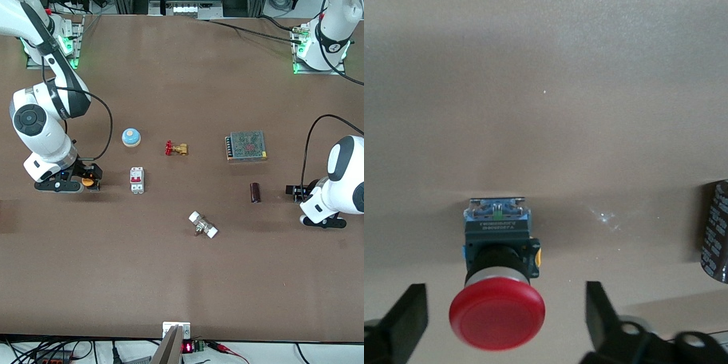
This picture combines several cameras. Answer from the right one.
the red button located at (x=496, y=315) separation from fingertips (millimeters)	46
